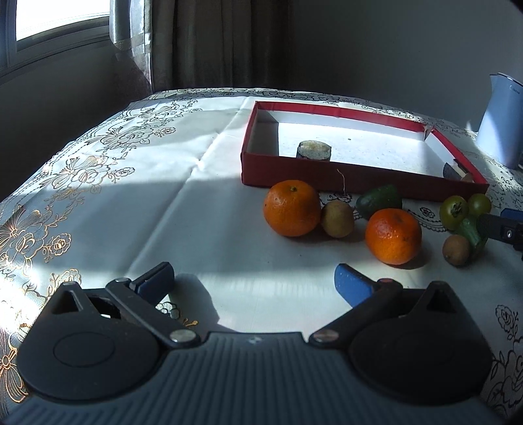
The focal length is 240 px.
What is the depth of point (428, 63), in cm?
83.0
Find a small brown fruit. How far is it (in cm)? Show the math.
Position in the image: (336, 222)
Edge pixels: (337, 199), (337, 237)
Apparent span = 237 − 199 = 38 px
True span ≈ 2.9 cm
Distance = focal length × true span ÷ apparent span = 240 × 2.9 ÷ 38 = 18.3 cm
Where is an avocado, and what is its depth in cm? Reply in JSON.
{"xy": [385, 196], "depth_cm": 18.6}
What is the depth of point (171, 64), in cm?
62.3
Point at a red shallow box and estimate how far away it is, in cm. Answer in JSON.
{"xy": [376, 149], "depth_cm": 31.4}
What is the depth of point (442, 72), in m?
0.815
